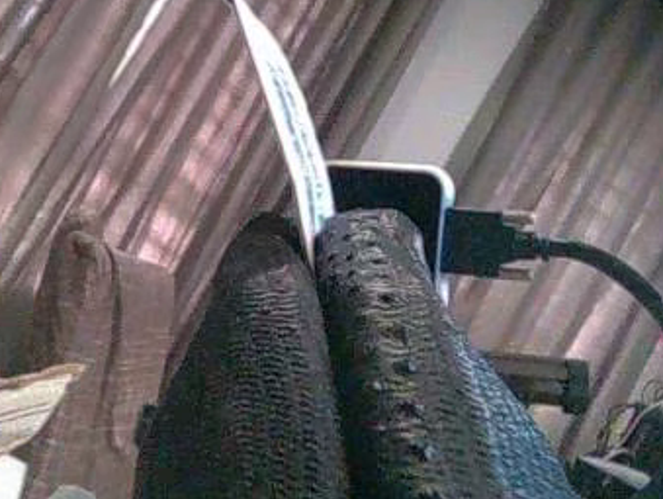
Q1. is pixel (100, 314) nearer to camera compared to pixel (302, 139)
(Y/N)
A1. N

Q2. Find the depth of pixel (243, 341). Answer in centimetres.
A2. 6.6 cm

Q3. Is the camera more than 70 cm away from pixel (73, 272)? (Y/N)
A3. Y

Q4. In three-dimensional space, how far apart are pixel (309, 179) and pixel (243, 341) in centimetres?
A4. 3.5 cm

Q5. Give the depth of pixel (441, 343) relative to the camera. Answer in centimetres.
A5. 7.1 cm

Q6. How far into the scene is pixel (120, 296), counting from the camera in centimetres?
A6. 106.6 cm

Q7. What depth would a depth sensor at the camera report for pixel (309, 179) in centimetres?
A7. 9.7 cm

